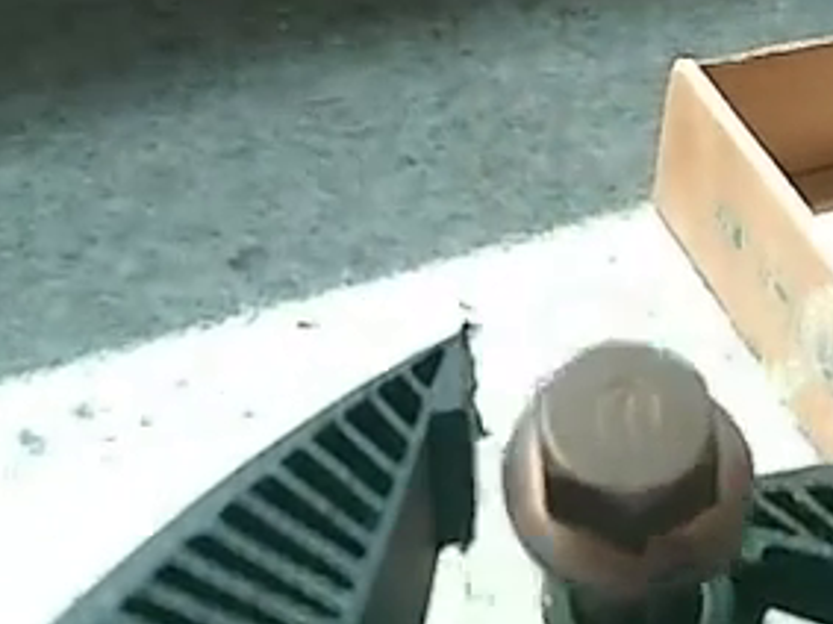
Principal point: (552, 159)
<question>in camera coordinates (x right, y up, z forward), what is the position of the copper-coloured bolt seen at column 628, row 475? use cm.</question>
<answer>(0.6, -2.3, 9.9)</answer>
